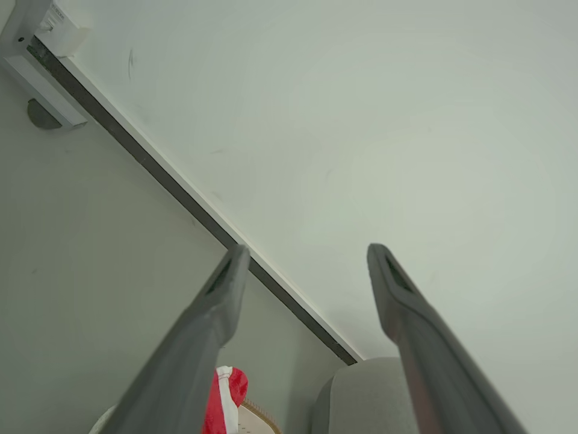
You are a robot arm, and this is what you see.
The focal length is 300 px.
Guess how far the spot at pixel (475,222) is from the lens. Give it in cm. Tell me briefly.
The camera is separated from the spot at pixel (475,222) by 71.6 cm.
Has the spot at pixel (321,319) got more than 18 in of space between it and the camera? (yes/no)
yes
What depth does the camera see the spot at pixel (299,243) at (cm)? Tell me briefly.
The camera sees the spot at pixel (299,243) at a depth of 82.2 cm.
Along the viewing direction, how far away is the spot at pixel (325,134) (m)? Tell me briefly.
The spot at pixel (325,134) lies at roughly 0.677 m from the camera.
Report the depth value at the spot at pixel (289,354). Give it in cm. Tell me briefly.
Along the camera's viewing axis, the spot at pixel (289,354) is 82.8 cm out.
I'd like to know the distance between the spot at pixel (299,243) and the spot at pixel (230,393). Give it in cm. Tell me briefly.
Between the spot at pixel (299,243) and the spot at pixel (230,393), the distance is 45.8 cm.
